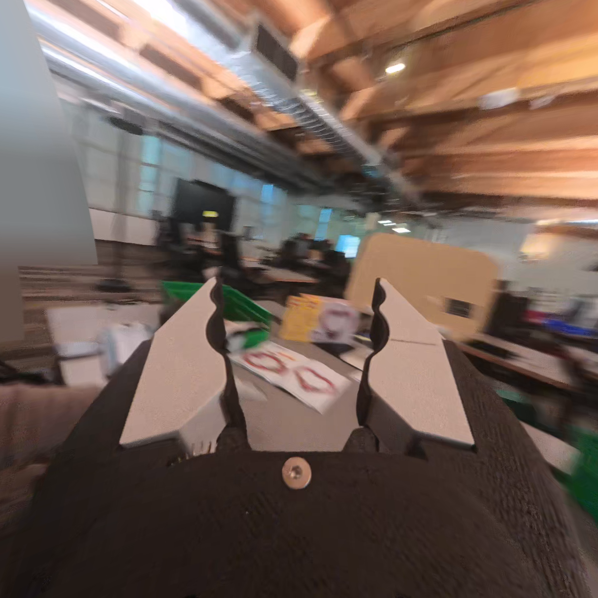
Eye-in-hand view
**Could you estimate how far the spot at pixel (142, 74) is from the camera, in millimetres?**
3595 millimetres.

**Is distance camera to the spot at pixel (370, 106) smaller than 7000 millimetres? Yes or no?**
Yes.

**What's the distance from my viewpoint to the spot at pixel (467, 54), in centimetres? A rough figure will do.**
275 centimetres.

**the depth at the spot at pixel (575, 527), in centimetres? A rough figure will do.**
35 centimetres.

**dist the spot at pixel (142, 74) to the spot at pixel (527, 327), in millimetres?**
6275 millimetres.

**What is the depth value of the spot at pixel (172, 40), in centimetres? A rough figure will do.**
332 centimetres.

